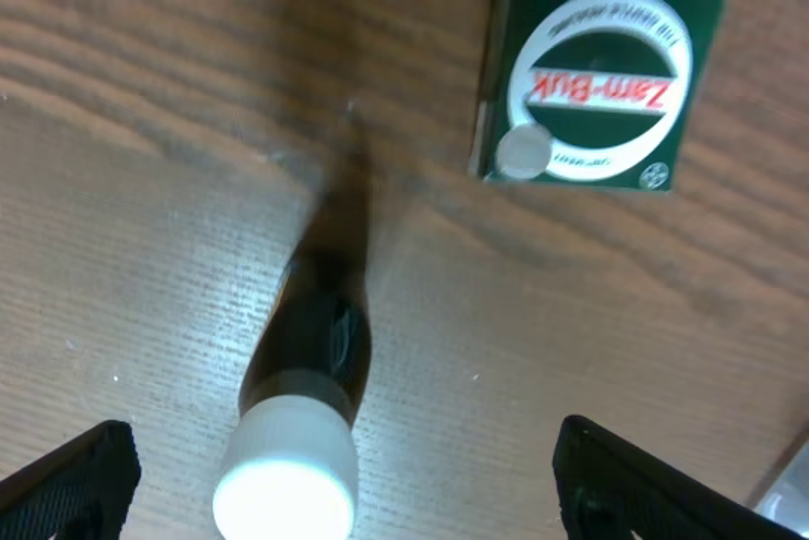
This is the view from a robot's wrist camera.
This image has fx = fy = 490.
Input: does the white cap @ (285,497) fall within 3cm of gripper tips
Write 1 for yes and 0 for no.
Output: 1
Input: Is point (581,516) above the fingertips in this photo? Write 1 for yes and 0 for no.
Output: 0
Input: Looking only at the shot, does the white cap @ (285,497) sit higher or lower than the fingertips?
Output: lower
